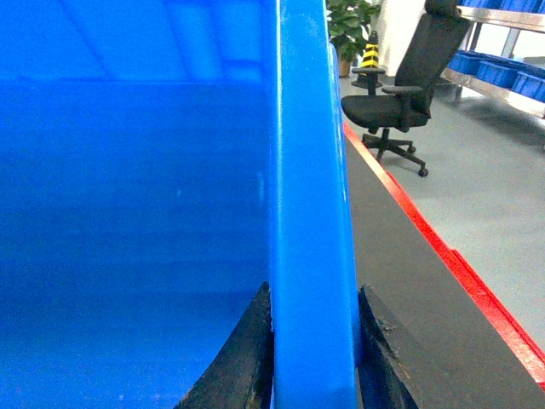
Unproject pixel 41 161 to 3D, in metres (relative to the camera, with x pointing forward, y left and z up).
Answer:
(0.252, 0.176, 0.036)

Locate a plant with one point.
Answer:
(349, 25)

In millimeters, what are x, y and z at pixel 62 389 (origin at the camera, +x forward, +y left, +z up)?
(202, 129, -107)

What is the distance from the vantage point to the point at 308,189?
80 millimetres

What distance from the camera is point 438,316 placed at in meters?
0.461

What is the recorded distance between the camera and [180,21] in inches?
8.56

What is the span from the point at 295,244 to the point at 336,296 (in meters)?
0.015

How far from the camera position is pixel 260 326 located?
0.245 ft

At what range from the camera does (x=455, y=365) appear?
404 mm

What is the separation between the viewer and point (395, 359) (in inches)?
2.70

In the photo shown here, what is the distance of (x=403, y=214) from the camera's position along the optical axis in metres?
0.662

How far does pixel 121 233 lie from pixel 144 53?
129mm

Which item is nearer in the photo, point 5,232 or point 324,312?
point 324,312

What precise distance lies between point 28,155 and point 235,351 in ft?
0.866

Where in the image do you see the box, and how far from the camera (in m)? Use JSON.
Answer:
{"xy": [306, 128], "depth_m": 0.085}

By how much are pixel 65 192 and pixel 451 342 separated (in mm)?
452

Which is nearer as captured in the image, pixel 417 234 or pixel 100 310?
pixel 100 310

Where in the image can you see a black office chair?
(400, 95)

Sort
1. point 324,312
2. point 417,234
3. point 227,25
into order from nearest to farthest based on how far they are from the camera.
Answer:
point 324,312 → point 227,25 → point 417,234

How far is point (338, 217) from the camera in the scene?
0.077 meters
